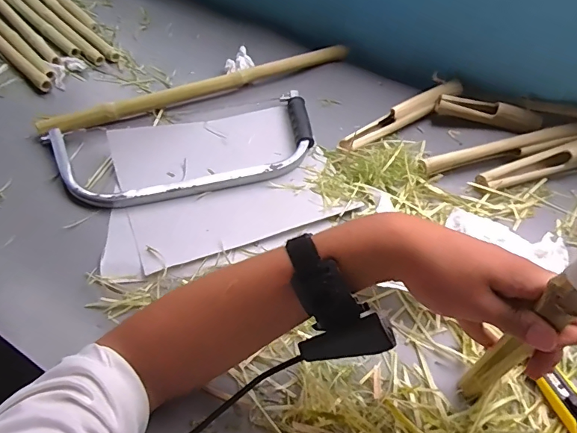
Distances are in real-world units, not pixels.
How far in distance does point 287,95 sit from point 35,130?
0.352 meters

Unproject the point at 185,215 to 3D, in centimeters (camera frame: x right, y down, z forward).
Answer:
(-12.3, -0.1, 51.6)

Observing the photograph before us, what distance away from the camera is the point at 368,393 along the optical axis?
40.0 centimetres

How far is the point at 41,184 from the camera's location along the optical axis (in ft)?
1.706

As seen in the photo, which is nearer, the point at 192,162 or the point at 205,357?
the point at 205,357

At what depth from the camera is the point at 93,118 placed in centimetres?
58.1

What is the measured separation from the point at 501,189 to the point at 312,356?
386mm

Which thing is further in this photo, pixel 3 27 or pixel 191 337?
pixel 3 27

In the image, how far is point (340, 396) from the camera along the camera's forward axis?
1.293 feet

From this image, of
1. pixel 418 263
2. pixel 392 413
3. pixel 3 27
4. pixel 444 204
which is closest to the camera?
pixel 418 263

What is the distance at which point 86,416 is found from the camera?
0.280m

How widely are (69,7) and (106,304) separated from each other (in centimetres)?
59.5

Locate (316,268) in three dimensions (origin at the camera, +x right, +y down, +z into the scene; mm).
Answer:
(20, 37, 303)

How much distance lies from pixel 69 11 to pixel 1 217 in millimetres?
444

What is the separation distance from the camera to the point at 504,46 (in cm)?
62.8

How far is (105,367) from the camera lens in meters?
0.313

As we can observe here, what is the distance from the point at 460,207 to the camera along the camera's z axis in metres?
0.544

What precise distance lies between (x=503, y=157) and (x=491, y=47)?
17.6 cm

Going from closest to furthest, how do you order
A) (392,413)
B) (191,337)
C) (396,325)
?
(191,337) < (392,413) < (396,325)

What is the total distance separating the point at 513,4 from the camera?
1.939 ft

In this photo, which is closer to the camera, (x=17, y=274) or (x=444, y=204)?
(x=17, y=274)

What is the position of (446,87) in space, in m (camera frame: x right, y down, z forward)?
(0.243, -0.198, 0.660)

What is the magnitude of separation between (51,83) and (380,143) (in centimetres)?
48.7
